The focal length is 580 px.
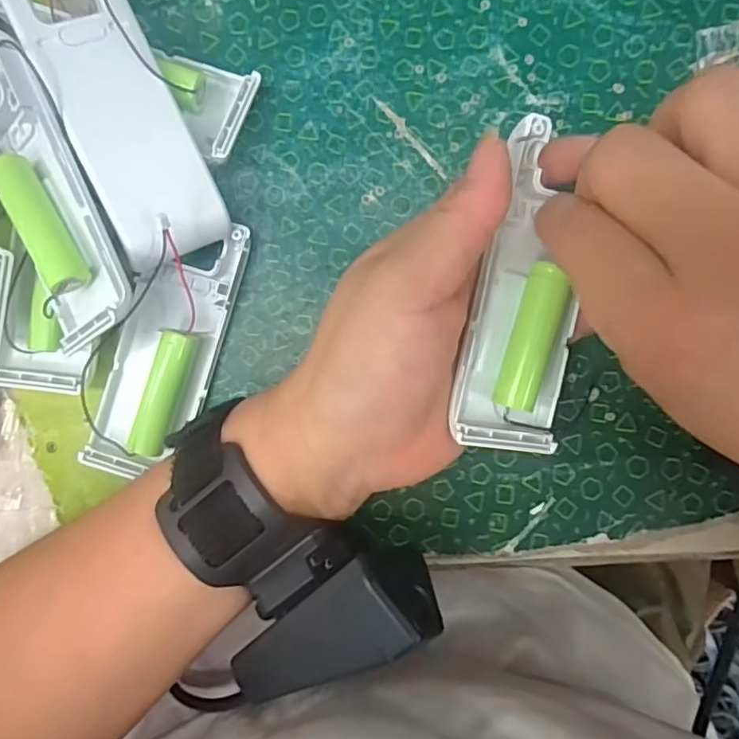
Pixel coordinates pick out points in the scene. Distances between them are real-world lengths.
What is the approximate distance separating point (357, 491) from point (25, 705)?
0.123 meters

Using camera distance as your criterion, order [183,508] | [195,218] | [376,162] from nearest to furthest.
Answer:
1. [183,508]
2. [195,218]
3. [376,162]

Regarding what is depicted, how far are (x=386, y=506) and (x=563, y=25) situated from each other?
198mm

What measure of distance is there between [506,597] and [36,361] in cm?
23.6

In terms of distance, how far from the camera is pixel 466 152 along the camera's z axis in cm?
22.3

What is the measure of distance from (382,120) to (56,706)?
0.762ft

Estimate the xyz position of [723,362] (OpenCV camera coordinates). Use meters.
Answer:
(0.075, -0.002, 0.127)

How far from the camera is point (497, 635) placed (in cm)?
26.5

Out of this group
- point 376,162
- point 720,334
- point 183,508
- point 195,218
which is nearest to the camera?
point 720,334

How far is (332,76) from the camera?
0.728ft

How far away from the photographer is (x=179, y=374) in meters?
0.221

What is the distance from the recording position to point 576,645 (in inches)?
11.14

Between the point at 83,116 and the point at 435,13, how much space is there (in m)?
0.137

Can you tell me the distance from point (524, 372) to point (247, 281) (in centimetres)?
11.3

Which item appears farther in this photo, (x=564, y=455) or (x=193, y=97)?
(x=564, y=455)

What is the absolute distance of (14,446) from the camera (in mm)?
238

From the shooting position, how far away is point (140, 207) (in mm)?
195

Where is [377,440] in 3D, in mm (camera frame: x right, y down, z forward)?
(2, 20, 173)

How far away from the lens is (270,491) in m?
0.176

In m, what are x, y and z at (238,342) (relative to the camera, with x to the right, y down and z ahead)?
(-0.053, -0.012, 0.233)

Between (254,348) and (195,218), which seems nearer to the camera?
(195,218)

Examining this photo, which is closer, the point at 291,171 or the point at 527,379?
the point at 527,379

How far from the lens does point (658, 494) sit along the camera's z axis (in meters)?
0.229
